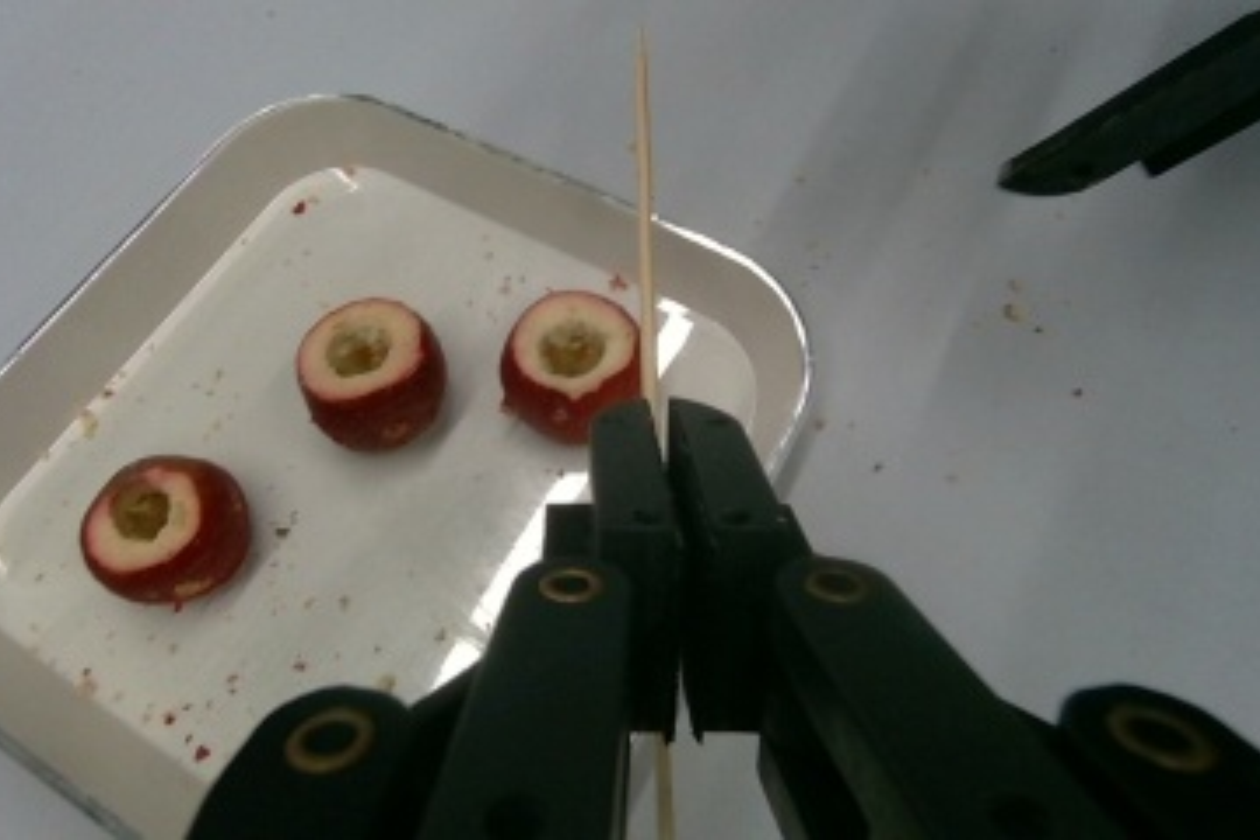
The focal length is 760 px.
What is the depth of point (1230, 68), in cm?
10.9
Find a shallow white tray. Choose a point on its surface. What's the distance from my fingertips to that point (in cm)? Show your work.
Where the fingertips would meet: pixel (646, 470), depth ≈ 11.4 cm
Shallow white tray: pixel (341, 204), depth ≈ 19.3 cm
Ahead = object depth - fingertip depth = 19.3 - 11.4 = 7.9 cm
Right of the fingertips ≈ -7.1 cm
Down from the fingertips ≈ -6.2 cm
Straight-line distance = √(ahead² + right² + down²) = √(7.9² + (-7.1)² + (-6.2)²) = 12.3 cm
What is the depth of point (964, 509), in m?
0.158
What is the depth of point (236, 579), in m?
0.155
